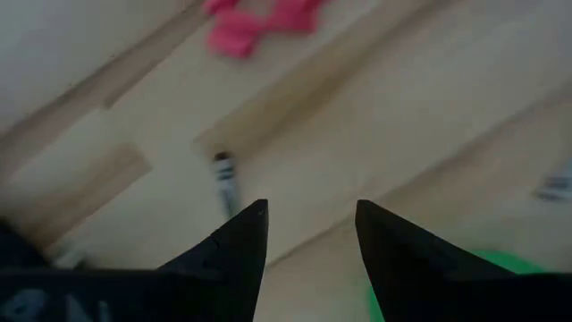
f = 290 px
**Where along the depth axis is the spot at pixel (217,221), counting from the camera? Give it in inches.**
7.2 inches

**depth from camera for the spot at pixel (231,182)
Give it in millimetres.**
174 millimetres

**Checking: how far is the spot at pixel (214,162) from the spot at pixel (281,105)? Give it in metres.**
0.052 metres

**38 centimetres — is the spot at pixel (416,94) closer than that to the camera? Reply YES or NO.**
YES

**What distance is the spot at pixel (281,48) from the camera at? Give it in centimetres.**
15.2 centimetres

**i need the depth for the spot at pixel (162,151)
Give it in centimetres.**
16.9 centimetres

